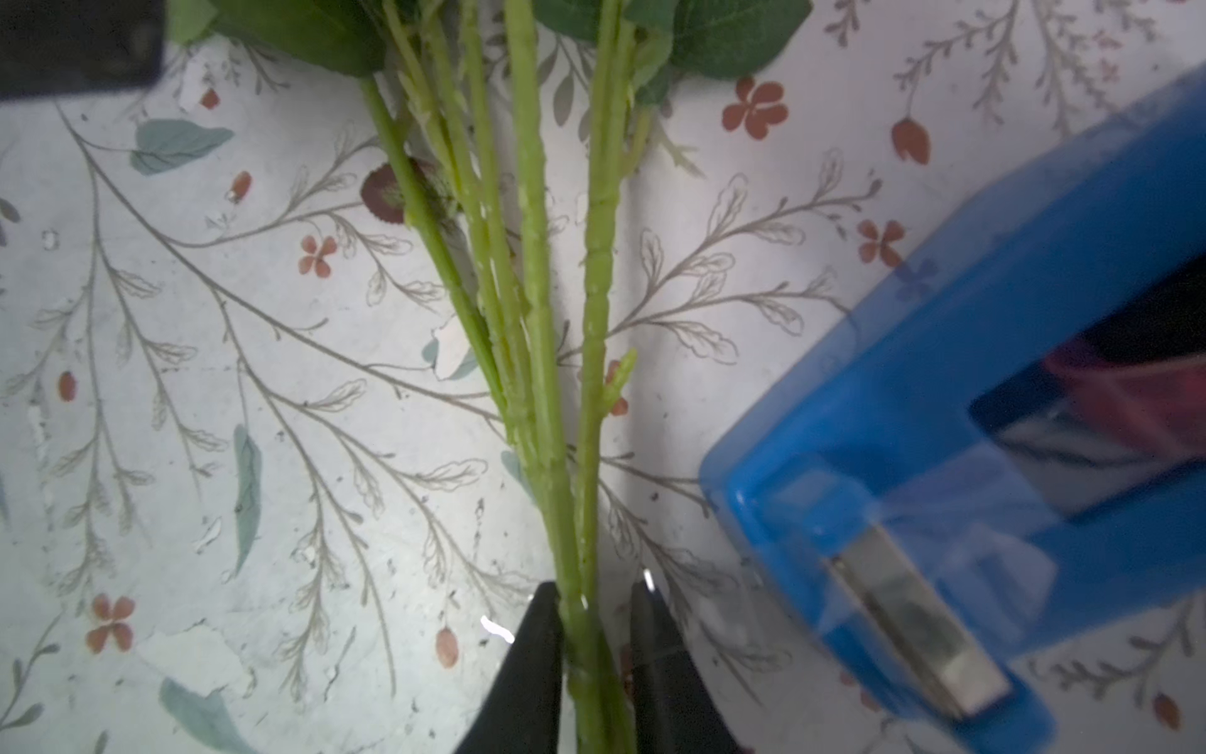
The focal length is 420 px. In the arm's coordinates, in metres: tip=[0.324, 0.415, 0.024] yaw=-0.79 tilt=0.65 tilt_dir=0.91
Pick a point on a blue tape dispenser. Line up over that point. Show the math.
Blue tape dispenser: at (873, 472)
Spot straight below the gripper: (600, 609)
Gap right in the image ≈ 0.049 m
Gap up in the image ≈ 0.031 m
Image right, in the arm's axes = (cos(yaw), sin(yaw)) = (cos(-0.79), sin(-0.79)) = (0.704, -0.710)
Image up, in the arm's axes = (-sin(yaw), cos(yaw)) = (0.710, 0.704)
Move = gap right * image right + gap up * image up = 0.049 * (0.704, -0.710) + 0.031 * (0.710, 0.704) = (0.057, -0.013) m
New position = tip + move = (0.324, 0.415) + (0.057, -0.013) = (0.381, 0.402) m
Length of the move = sqrt(0.057^2 + (-0.013)^2) = 0.058 m
Already lined up (within 0.02 m)? 0.058 >= 0.02, so no
